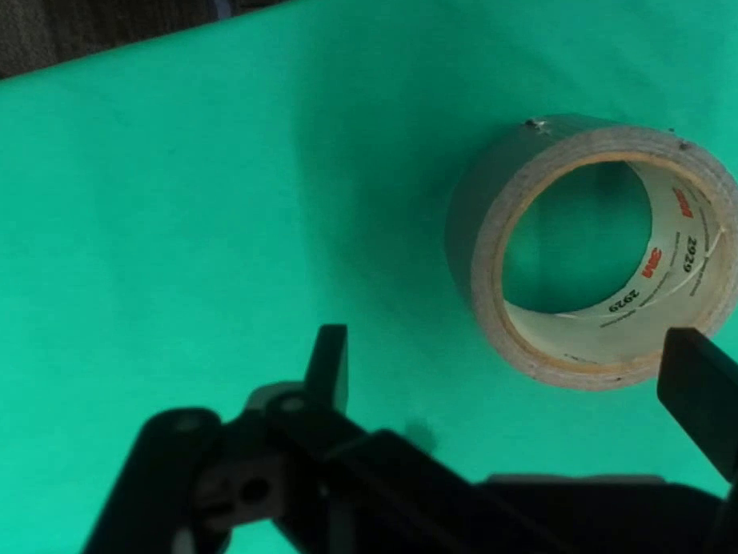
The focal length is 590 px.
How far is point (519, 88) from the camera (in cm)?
23.3
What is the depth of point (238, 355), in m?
0.257
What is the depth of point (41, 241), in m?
0.235
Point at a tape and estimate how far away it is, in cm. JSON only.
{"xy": [587, 348], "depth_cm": 22.9}
